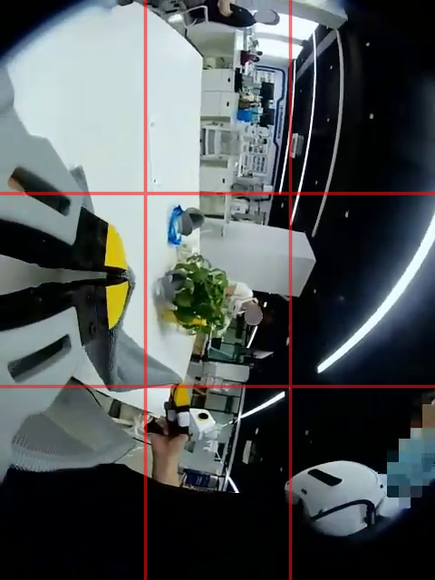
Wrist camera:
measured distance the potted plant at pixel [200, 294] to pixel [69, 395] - 664 millimeters
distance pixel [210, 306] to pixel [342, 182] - 3444 millimeters
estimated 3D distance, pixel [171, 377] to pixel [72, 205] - 312 millimeters
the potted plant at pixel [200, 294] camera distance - 851 millimeters
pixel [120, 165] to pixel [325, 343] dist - 3409 millimeters
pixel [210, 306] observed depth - 833 millimeters
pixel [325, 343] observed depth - 2719 millimeters
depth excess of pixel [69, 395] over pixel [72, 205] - 210 millimeters
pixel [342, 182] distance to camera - 2522 millimeters
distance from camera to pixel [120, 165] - 368 millimeters
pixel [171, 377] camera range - 297 millimeters
